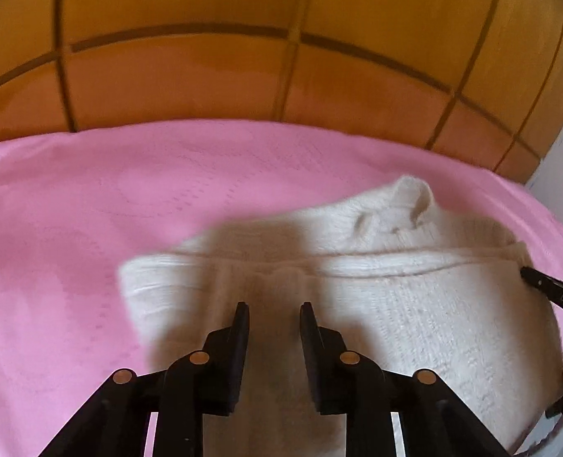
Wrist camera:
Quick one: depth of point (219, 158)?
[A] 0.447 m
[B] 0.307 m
[B] 0.307 m
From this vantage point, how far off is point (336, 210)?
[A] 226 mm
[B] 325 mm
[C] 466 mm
[A] 226 mm
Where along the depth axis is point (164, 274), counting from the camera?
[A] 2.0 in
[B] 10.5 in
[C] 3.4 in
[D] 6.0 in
[D] 6.0 in
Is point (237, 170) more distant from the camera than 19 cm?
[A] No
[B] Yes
[B] Yes
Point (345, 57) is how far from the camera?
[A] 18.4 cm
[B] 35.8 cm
[B] 35.8 cm
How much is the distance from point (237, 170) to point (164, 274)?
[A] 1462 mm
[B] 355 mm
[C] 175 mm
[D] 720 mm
[C] 175 mm
